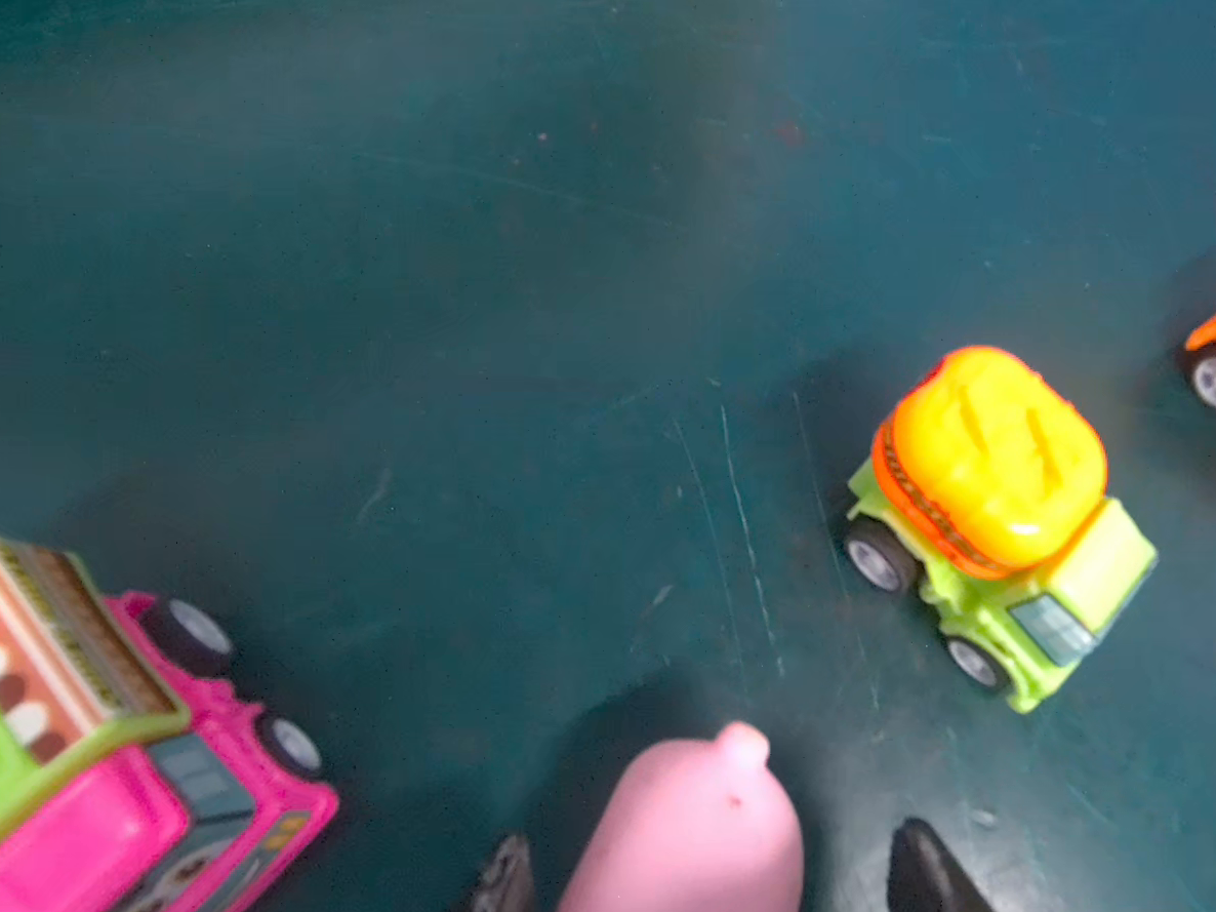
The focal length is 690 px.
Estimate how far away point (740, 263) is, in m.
0.142
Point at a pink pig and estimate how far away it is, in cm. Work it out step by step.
Location: (676, 910)
Edge pixels: (577, 868), (802, 868)
Span in pixels = 802 - 577 = 225 px
Physical span ~ 2.9 cm
Depth = focal length * physical span / span in pixels = 690 * 2.9 / 225 = 8.9 cm
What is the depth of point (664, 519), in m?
0.124
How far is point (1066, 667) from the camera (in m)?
0.105
